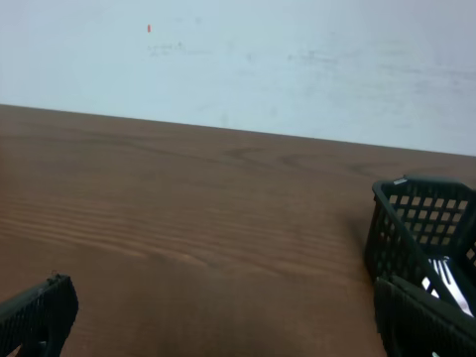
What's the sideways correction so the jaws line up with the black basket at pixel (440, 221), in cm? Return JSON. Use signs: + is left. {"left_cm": -23.0}
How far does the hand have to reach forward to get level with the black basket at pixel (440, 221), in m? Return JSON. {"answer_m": 0.211}
